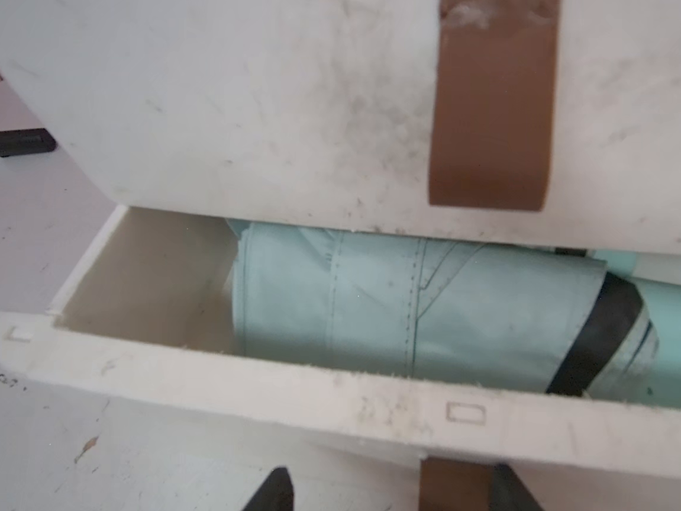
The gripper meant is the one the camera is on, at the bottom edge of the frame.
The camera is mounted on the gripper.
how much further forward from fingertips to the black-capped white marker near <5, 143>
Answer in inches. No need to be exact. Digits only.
9
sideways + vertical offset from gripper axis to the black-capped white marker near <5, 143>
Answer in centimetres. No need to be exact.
left by 27 and up by 3
